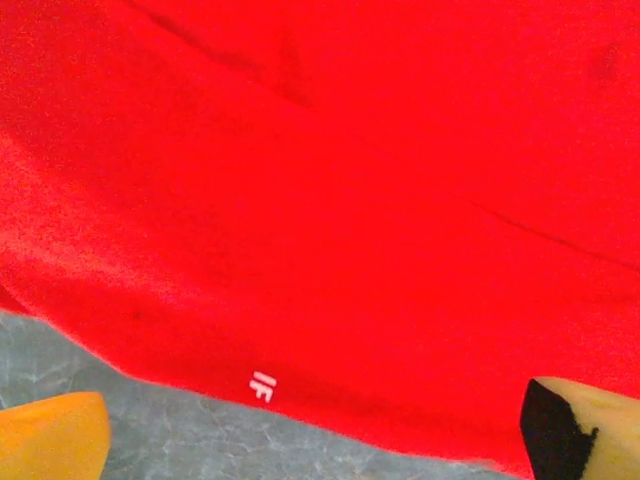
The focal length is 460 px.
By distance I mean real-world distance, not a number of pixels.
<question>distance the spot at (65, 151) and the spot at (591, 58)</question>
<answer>The spot at (591, 58) lies at a distance from the spot at (65, 151) of about 7.6 in.</answer>
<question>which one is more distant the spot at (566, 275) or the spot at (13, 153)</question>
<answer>From the camera's viewpoint, the farther of the spot at (566, 275) and the spot at (13, 153) is the spot at (566, 275).</answer>
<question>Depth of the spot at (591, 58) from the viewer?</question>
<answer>From where the picture was taken, the spot at (591, 58) is about 6.8 in away.</answer>
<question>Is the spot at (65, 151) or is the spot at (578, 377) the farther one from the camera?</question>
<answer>Of the pair the spot at (65, 151) and the spot at (578, 377), the one farther out is the spot at (578, 377).</answer>
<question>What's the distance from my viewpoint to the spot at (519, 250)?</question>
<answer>The spot at (519, 250) sits 7.3 in from the camera.</answer>
